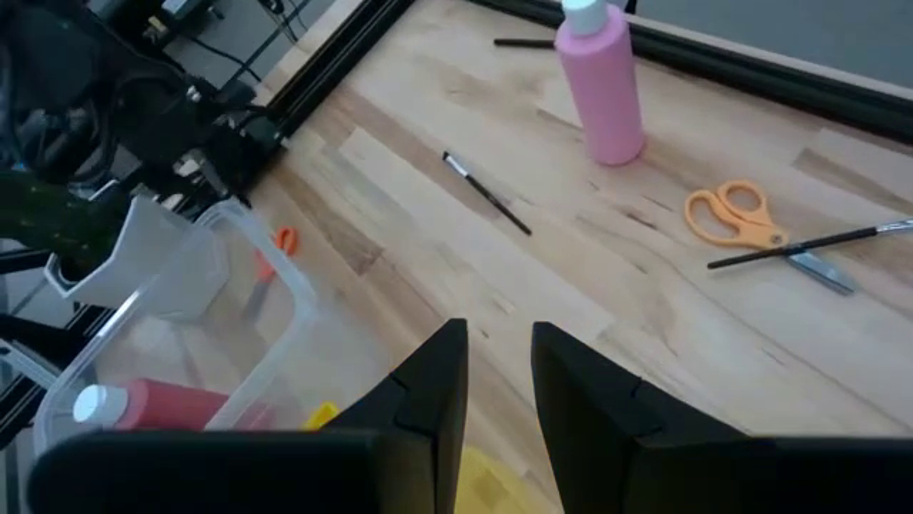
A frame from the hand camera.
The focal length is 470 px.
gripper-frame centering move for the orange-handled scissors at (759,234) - 21.6 centimeters to the right / 4.9 centimeters down
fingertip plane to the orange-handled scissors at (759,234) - 23.5 centimeters
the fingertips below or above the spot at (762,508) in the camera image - above
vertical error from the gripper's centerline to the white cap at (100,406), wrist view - 16.7 centimeters down
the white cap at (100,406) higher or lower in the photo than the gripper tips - lower
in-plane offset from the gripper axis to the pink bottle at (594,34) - 8.2 centimeters to the right / 8.8 centimeters up
